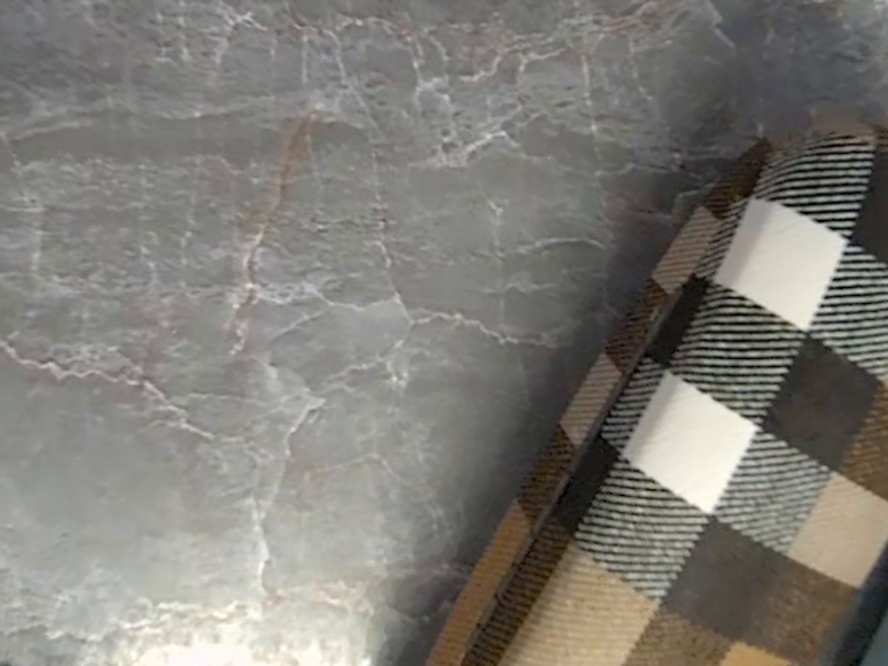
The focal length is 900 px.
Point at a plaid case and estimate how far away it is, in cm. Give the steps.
Position in the image: (725, 479)
Edge pixels: (547, 448), (842, 618)
Span in pixels = √((842 - 547)² + (618 - 448)²) = 340 px
Physical span ≈ 6.1 cm
Depth = focal length × physical span / span in pixels = 900 × 6.1 / 340 = 16.1 cm
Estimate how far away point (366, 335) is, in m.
0.178
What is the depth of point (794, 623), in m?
0.164
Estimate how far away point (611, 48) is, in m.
0.178
